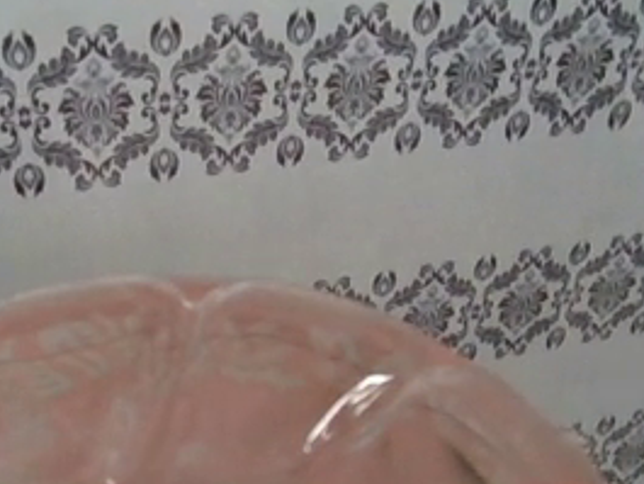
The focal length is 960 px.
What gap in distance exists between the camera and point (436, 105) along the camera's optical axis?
47.2 centimetres

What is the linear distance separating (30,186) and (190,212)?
0.250 feet

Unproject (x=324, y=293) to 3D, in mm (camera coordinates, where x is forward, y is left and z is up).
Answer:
(494, 0, -26)

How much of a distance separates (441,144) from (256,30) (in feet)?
0.38

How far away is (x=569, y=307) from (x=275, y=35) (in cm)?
25.5

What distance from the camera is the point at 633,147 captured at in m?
0.54

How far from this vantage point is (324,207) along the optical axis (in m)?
0.47

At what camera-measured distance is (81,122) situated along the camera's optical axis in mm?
398

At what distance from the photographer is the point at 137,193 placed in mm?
424

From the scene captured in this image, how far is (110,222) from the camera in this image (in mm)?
425

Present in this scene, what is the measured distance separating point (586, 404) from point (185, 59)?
1.168 feet

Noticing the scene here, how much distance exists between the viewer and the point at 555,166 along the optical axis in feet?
1.71

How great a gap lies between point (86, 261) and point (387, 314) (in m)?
0.17

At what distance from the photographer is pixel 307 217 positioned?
18.48 inches

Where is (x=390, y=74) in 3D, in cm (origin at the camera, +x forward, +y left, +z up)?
(45.3, -2.8, 7.4)

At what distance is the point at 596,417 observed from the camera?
2.080 feet

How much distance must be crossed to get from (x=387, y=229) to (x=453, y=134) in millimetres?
54

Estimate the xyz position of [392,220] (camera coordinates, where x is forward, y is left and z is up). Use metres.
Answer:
(0.492, -0.033, 0.010)
